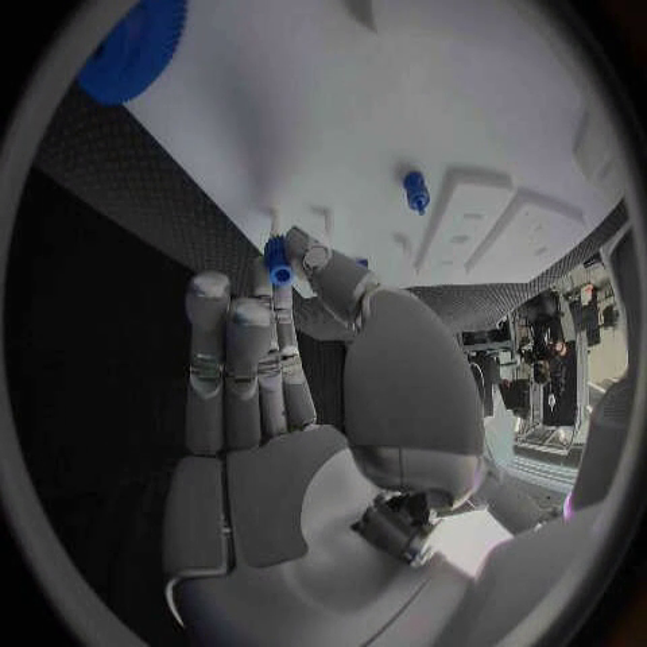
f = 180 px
camera to the surface at (x=256, y=231) distance pls
A. 14.6 cm
B. 8.8 cm
A
what depth is the surface at (x=248, y=202) at
A. 11.6 cm
B. 5.5 cm
A
how much behind the surface at (x=293, y=178) is the surface at (x=298, y=287)
A. 16.4 cm
B. 27.0 cm
C. 44.5 cm
A
What is the true 3D distance from the surface at (x=214, y=247) to the surface at (x=394, y=245)?
A. 12.2 cm
B. 27.0 cm
C. 18.1 cm
C
